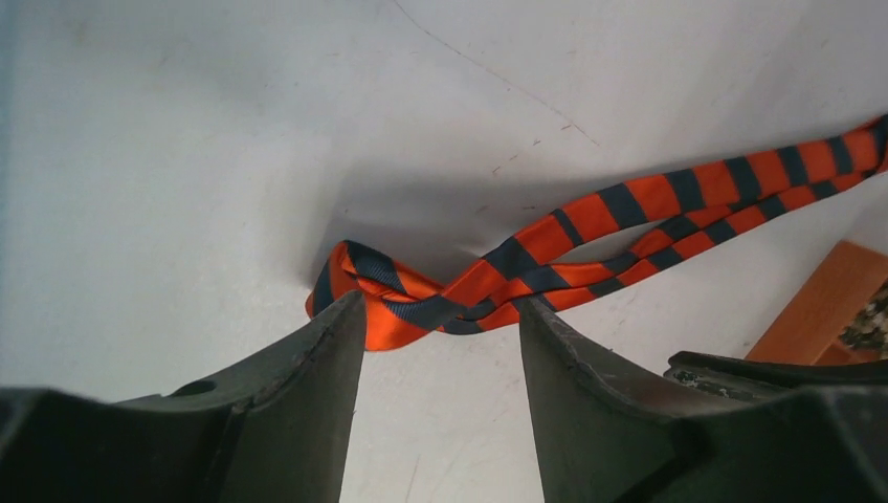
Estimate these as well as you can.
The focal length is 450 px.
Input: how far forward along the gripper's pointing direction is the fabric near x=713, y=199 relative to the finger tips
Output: 5.8 in.
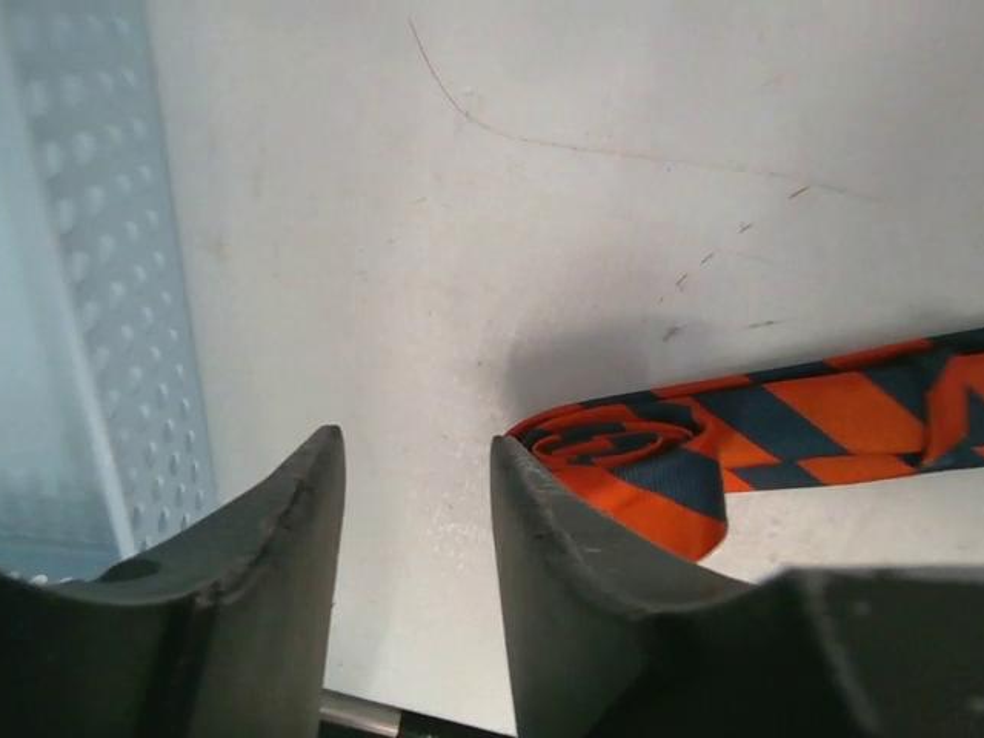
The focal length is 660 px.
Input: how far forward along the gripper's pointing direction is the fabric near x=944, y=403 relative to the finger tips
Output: 2.1 in.
